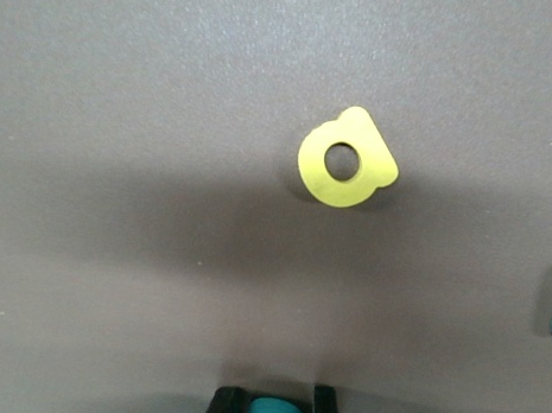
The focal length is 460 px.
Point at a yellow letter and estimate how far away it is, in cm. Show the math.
Location: (354, 128)
Endpoints: (305, 185), (381, 139)
Size in the image = √((381 − 305)² + (185 − 139)²) = 89 px
Actual size ≈ 2.5 cm
Distance from the camera = focal length × actual size / size in the image = 460 × 2.5 / 89 = 12.9 cm
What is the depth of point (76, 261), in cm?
14.3
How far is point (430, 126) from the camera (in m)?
0.134
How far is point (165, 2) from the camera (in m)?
0.125
